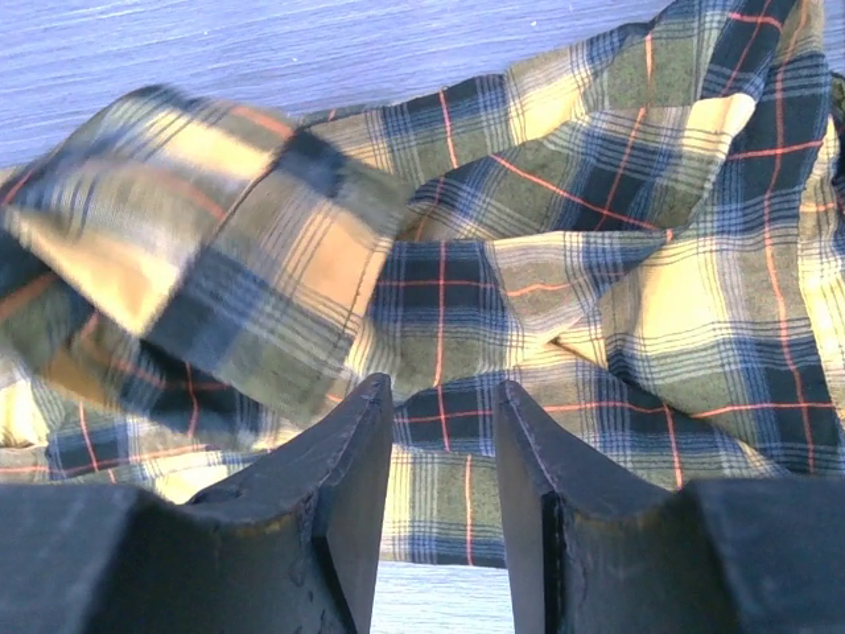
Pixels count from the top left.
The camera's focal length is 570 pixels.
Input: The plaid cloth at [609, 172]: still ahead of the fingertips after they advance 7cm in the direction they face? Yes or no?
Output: Yes.
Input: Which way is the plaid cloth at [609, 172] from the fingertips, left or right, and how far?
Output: Roughly 8.4cm right for the plaid cloth at [609, 172].
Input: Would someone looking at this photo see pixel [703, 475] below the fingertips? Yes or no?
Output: Yes.
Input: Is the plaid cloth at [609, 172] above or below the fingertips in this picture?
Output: The plaid cloth at [609, 172] appears above the fingertips in the picture.
